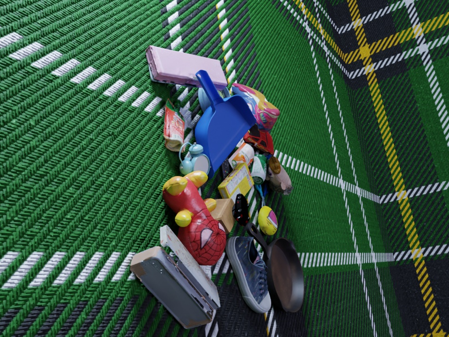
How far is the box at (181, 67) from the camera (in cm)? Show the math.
Edges: (147, 61), (226, 79)
Physical span ~ 21.2 cm
Span in pixels = sqrt((226 - 147)**2 + (79 - 61)**2) = 81 px
Focal length ~ 430 px
Distance = focal length * physical span / span in pixels = 430 * 21.2 / 81 = 112.5 cm
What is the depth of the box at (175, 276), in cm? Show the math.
Edges: (147, 249), (212, 321)
Physical span ~ 19.9 cm
Span in pixels = sqrt((212 - 147)**2 + (321 - 249)**2) = 97 px
Distance = focal length * physical span / span in pixels = 430 * 19.9 / 97 = 88.2 cm
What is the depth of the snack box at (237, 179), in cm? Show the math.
Edges: (249, 168), (222, 197)
Physical span ~ 11.3 cm
Span in pixels = sqrt((249 - 222)**2 + (197 - 168)**2) = 40 px
Distance = focal length * physical span / span in pixels = 430 * 11.3 / 40 = 121.5 cm
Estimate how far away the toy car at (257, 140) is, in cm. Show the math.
Edges: (244, 135), (274, 152)
Physical span ~ 11.6 cm
Span in pixels = sqrt((274 - 244)**2 + (152 - 135)**2) = 34 px
Distance = focal length * physical span / span in pixels = 430 * 11.6 / 34 = 146.7 cm
